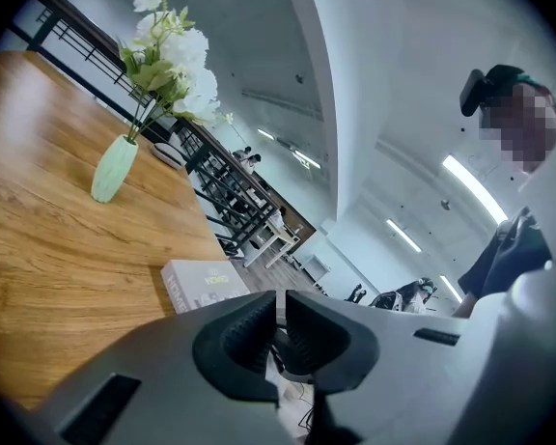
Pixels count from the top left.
Q: Say how far the magazine near (x=205, y=285) is from pixel (x=324, y=187).
A) 9.84m
B) 5.89m
A: B)
Q: What's the camera depth reading for the magazine near (x=205, y=285)?
A) 0.38m
B) 0.24m
C) 0.15m
D) 0.09m
A: B)
Q: Pixel (x=363, y=158) and pixel (x=295, y=217): distance?
A) 1.94m
B) 3.57m
A: B)
Q: What's the z-distance of pixel (x=363, y=158) from the camera?
A) 2.68m
B) 4.17m
A: A)
Q: Give me the depth of pixel (x=354, y=125).
A) 0.93m
B) 1.69m
C) 3.08m
A: B)
Q: Which is further off, pixel (x=324, y=187) or pixel (x=384, y=272)?
A) pixel (x=384, y=272)
B) pixel (x=324, y=187)
A: B)
Q: camera to pixel (x=295, y=217) distance pls
A) 15.67m
B) 25.56m
C) 5.89m
D) 9.60m
A: C)
Q: Does pixel (x=403, y=216) appear closer to the camera than pixel (x=344, y=230) in this picture?
A) No
B) Yes
A: B)
